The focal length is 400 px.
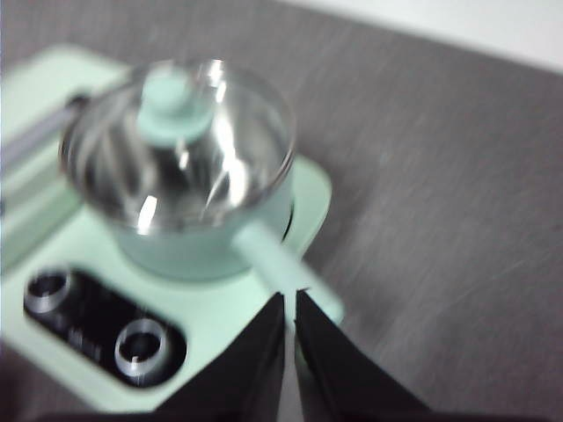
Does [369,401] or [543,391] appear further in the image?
[543,391]

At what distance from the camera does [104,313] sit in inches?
11.43

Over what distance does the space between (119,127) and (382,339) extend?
275 millimetres

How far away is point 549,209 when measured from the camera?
0.420m

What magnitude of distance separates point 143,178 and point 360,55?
396 mm

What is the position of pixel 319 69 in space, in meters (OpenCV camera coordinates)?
(0.044, -0.196, 0.555)

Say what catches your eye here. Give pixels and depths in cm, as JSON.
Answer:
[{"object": "steamer", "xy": [212, 238], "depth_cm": 25.1}]

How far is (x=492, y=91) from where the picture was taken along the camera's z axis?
53.2 centimetres

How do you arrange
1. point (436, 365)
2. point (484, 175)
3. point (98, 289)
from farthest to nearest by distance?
1. point (484, 175)
2. point (436, 365)
3. point (98, 289)

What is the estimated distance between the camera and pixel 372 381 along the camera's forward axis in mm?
74

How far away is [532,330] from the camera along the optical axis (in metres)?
0.346

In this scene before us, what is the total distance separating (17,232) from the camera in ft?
0.987

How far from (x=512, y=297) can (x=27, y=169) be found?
16.79 inches

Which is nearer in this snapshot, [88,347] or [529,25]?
[88,347]

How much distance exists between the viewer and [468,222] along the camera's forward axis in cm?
41.0

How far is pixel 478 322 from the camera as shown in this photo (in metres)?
0.349

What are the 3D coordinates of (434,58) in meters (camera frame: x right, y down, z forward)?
(0.209, -0.218, 0.574)

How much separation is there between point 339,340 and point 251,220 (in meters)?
0.170
